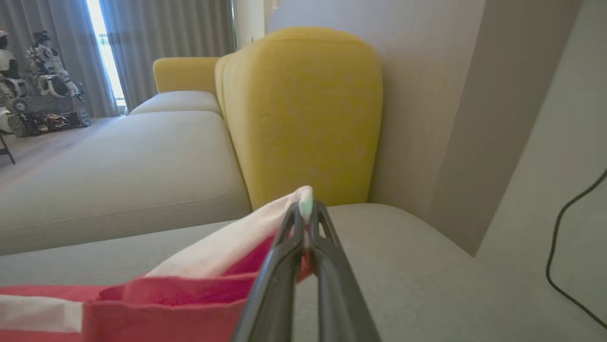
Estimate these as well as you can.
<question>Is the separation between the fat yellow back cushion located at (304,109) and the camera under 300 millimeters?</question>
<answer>No.</answer>
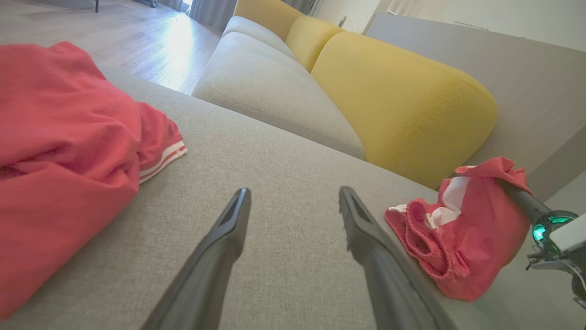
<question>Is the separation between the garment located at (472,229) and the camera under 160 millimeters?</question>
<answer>No.</answer>
